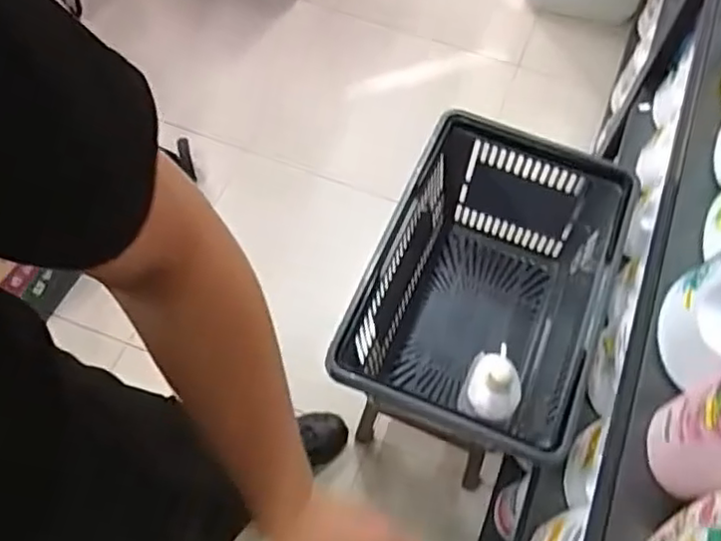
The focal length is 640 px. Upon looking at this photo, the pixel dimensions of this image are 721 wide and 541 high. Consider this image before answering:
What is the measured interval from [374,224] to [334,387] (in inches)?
20.20

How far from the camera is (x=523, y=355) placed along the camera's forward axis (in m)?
1.087

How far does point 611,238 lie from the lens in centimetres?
103.4

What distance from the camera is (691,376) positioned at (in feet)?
1.795

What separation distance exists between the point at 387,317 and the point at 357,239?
0.656m

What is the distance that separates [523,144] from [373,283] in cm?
34.1

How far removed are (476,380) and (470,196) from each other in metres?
0.395

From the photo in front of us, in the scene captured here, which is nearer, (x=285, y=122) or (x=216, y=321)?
(x=216, y=321)

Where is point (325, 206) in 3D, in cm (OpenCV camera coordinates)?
(-9.6, -17.9, 179.3)

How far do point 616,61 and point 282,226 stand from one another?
46.27 inches

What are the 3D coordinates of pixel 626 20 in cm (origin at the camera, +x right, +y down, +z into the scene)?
(84.7, -79.5, 199.2)

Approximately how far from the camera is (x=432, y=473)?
1.390 m

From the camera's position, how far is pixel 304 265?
5.884 feet

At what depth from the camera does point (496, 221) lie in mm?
1154

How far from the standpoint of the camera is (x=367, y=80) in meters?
2.295

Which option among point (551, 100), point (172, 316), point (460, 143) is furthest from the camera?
point (551, 100)

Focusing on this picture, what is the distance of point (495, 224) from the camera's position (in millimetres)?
1160

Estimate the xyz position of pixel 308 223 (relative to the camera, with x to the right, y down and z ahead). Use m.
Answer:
(-0.143, -0.132, 1.799)

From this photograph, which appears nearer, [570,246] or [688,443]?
[688,443]

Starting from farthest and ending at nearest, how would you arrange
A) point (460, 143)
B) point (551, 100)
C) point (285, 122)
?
point (285, 122) → point (551, 100) → point (460, 143)

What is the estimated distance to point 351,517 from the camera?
0.501m

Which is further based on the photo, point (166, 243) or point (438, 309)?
point (438, 309)

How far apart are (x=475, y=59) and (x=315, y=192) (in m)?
0.755
